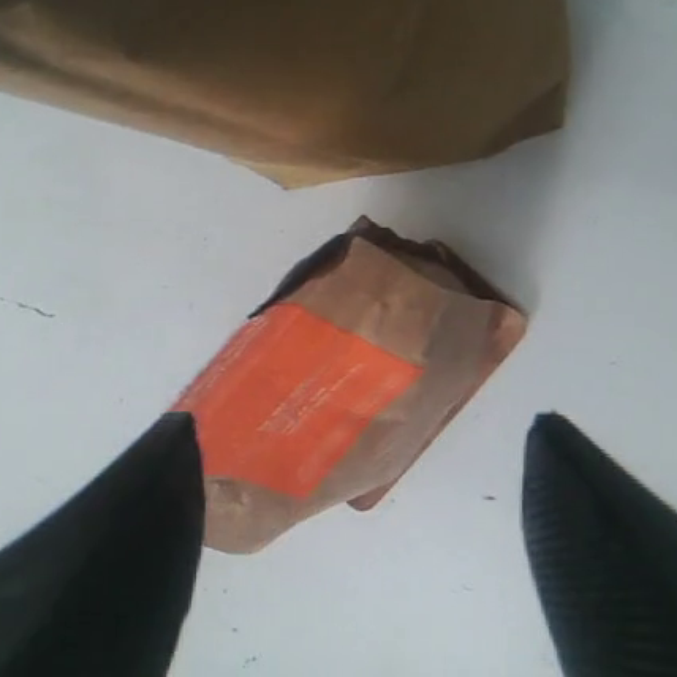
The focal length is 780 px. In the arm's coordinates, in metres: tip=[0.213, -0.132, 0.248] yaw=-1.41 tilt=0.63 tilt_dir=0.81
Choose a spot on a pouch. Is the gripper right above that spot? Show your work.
Pouch: at (356, 383)
Spot straight below the gripper: (581, 400)
Offset right in the image ≈ -0.058 m
Offset up in the image ≈ 0.008 m
Image right, in the arm's axes = (cos(yaw), sin(yaw)) = (cos(-1.41), sin(-1.41)) = (0.160, -0.987)
Image up, in the arm's axes = (-sin(yaw), cos(yaw)) = (0.987, 0.160)
Move = offset right * image right + offset up * image up = -0.058 * (0.160, -0.987) + 0.008 * (0.987, 0.160) = (-0.001, 0.059) m
Goal = tip + move = (0.213, -0.132) + (-0.001, 0.059) = (0.212, -0.073) m
Distance to move = sqrt((-0.001)^2 + 0.059^2) = 0.059 m
Lined up (within 0.02 m)? 0.059 >= 0.02, so no
